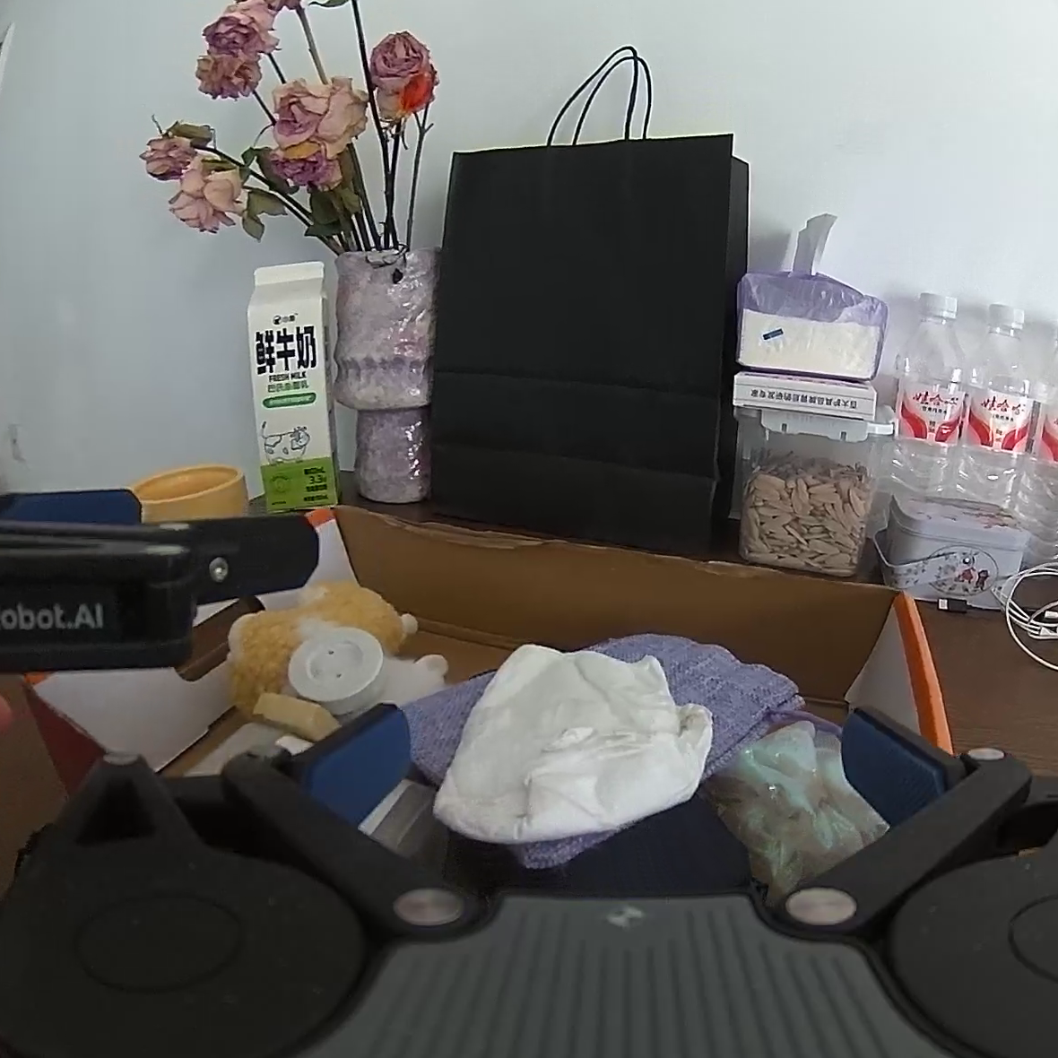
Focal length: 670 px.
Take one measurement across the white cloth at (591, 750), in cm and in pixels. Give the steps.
True size ~ 7.4 cm
Opposite edges: (461, 739), (704, 761)
Size in pixels = sqrt((704 - 461)**2 + (761 - 739)**2) = 244 px
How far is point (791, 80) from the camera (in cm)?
47.3
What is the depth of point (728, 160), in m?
0.413
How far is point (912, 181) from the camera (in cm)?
47.6
